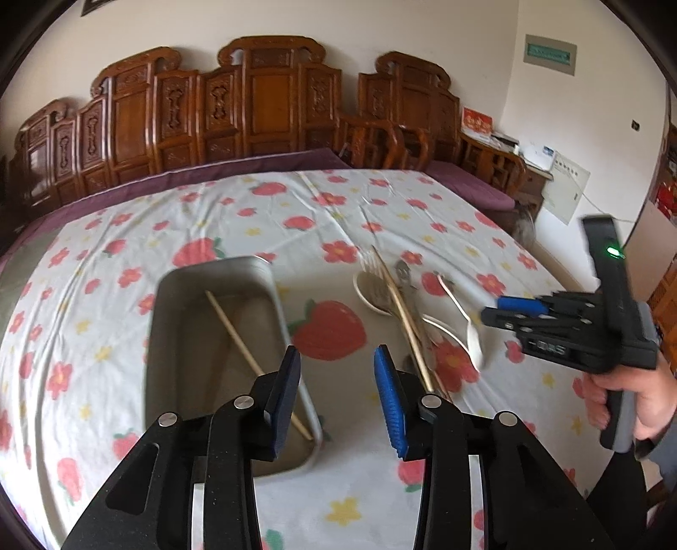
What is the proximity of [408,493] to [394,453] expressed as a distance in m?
0.04

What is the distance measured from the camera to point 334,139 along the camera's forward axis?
1146 mm

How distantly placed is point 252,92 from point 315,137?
0.39 meters

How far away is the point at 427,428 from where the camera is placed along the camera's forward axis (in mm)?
66

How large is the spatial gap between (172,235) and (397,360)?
15.41 inches

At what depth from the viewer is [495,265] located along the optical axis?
0.40m

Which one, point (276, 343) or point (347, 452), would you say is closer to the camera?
point (347, 452)

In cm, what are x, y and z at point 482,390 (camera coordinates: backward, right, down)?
(-22.7, 15.1, 10.7)

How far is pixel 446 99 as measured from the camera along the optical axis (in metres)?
1.18

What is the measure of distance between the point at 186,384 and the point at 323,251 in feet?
0.82

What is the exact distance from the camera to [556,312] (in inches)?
7.17

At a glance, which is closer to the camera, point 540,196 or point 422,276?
point 422,276

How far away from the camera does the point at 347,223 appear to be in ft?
1.42

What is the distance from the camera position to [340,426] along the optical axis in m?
0.20

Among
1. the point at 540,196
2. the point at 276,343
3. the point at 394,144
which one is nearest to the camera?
the point at 276,343

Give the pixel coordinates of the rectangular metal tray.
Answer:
(271, 291)

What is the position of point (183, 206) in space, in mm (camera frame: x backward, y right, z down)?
(-443, -315, -166)

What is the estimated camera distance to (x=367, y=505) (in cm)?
14.6
